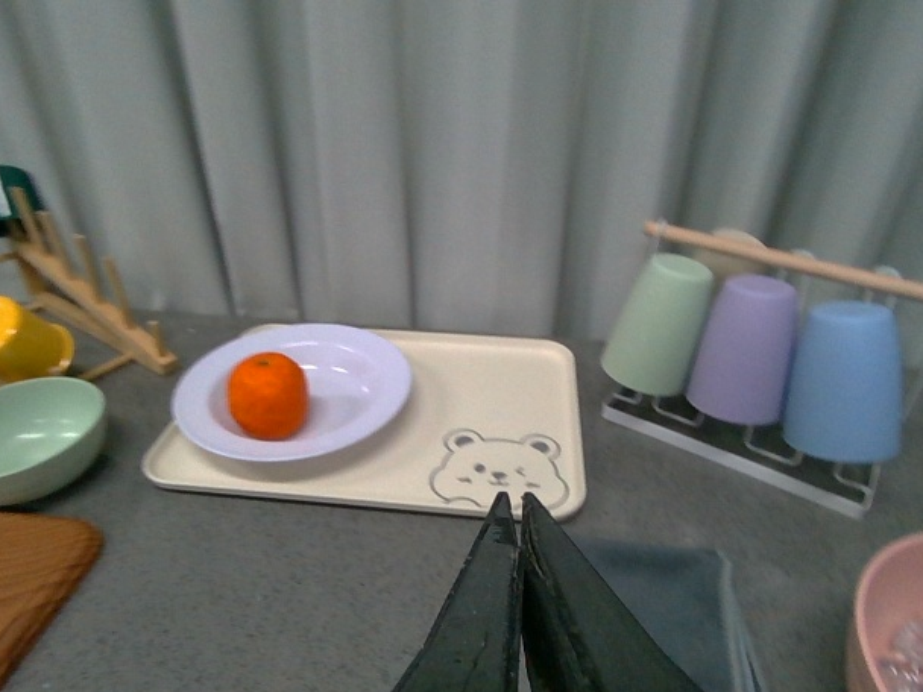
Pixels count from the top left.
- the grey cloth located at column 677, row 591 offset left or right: 14.7 centimetres to the right.
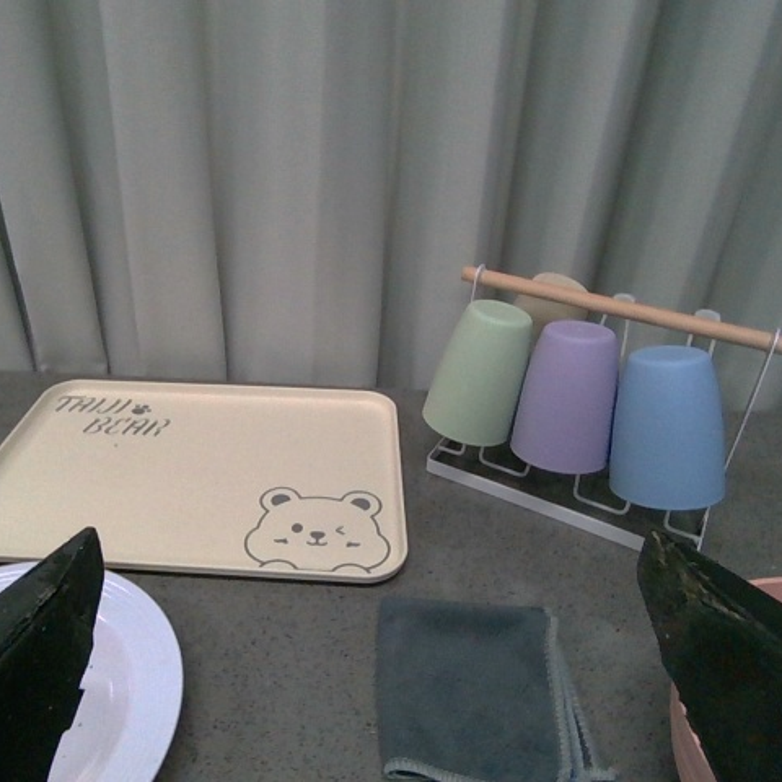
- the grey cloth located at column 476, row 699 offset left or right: 9.6 centimetres to the right.
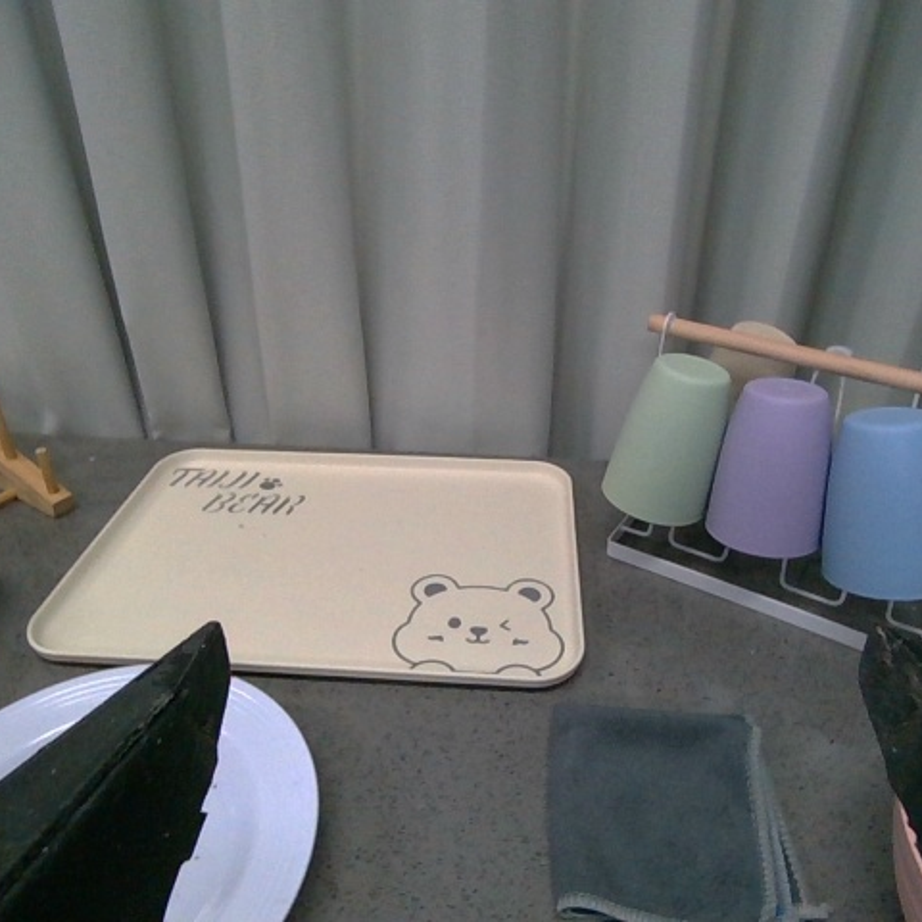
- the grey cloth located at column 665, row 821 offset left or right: 9.4 centimetres to the right.
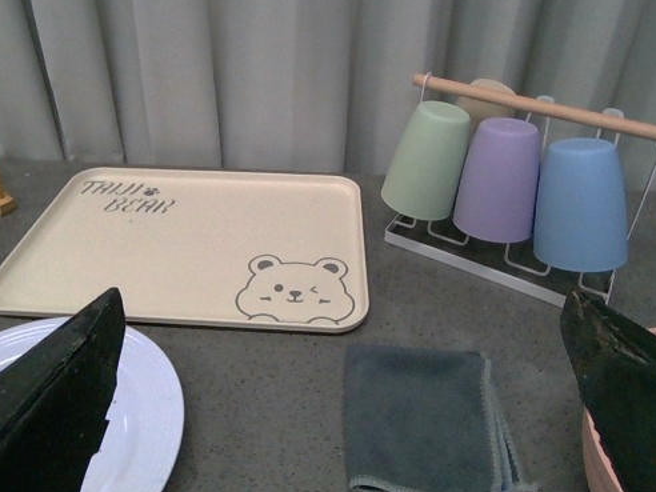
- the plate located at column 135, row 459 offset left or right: 11.3 centimetres to the left.
